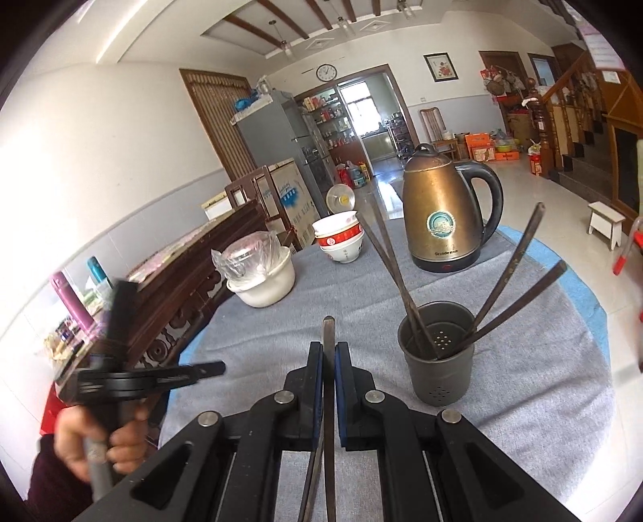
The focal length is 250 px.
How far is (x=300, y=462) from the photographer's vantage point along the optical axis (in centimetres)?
24.8

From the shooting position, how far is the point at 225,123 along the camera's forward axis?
92.74 inches

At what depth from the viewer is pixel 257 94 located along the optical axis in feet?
7.75

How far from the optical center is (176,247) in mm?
825

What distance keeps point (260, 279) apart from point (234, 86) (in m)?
3.72

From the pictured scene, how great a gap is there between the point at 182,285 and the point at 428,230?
2.089ft

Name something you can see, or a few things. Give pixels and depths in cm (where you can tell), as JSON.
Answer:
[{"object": "stacked red-banded bowls", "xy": [340, 237], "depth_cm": 55.8}, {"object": "dark chopstick", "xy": [328, 333]}, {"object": "holder", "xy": [440, 357]}, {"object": "kettle", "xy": [442, 212], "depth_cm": 38.1}]

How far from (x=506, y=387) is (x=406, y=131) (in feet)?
15.87

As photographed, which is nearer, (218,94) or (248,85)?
(218,94)

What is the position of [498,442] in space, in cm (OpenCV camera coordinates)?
(18.1, 16.5, 16.9)

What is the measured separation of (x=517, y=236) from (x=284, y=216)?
4.782 feet

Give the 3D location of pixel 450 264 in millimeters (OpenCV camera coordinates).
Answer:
(235, -37, 421)

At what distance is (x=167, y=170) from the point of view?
5.270ft

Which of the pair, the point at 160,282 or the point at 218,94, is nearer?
the point at 160,282

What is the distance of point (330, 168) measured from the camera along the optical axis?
356.5 centimetres

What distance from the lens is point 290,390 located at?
0.09 metres

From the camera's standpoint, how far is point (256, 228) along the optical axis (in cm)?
99.6
